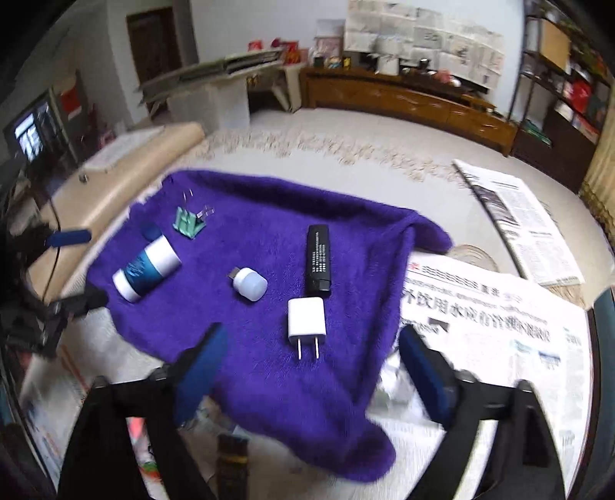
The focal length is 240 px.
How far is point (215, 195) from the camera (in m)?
0.295
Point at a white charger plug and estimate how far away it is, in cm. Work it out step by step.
Position in the image: (306, 322)
Edges: (288, 329), (325, 327)
Size in pixels = sqrt((325 - 288)**2 + (329 - 327)**2) = 37 px
Actual size ~ 2.6 cm
Depth = focal length * actual size / size in pixels = 240 * 2.6 / 37 = 16.9 cm
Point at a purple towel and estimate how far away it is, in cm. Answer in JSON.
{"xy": [269, 377], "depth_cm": 16.1}
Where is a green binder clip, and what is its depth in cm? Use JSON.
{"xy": [188, 221], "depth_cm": 25.1}
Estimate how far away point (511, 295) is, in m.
0.189
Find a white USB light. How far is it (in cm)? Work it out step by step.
Position in the image: (250, 284)
Edges: (239, 293), (256, 271)
Size in pixels = sqrt((256 - 239)**2 + (293 - 271)**2) = 28 px
Actual size ~ 2.3 cm
Depth = focal length * actual size / size in pixels = 240 * 2.3 / 28 = 19.7 cm
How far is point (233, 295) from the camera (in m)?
0.207
